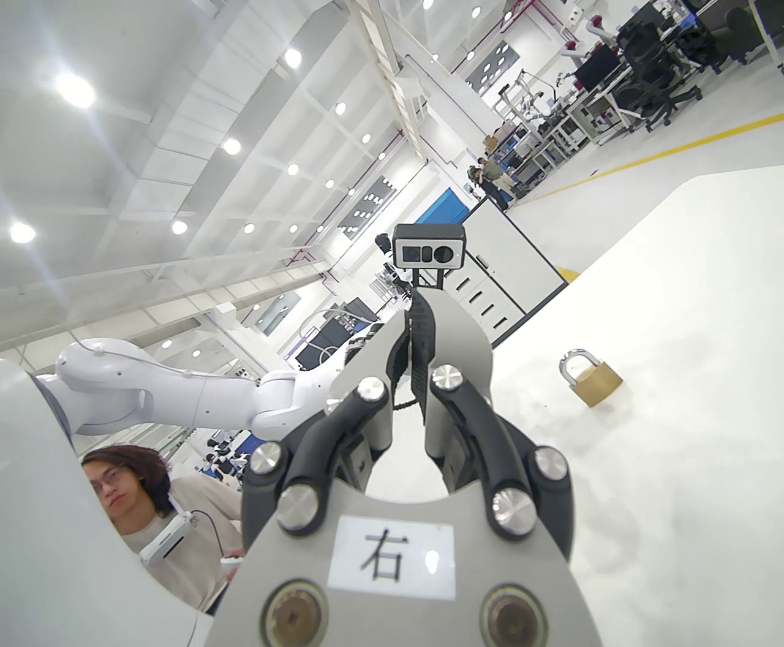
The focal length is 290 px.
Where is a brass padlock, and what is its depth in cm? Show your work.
Location: (597, 380)
Opposite edges: (572, 390), (600, 362)
Span in pixels = √((600 - 572)² + (390 - 362)²) = 40 px
True span ≈ 3.9 cm
Distance = focal length × true span / span in pixels = 290 × 3.9 / 40 = 28.3 cm
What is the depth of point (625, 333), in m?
0.338
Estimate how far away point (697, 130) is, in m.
2.172
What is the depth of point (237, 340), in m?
4.803
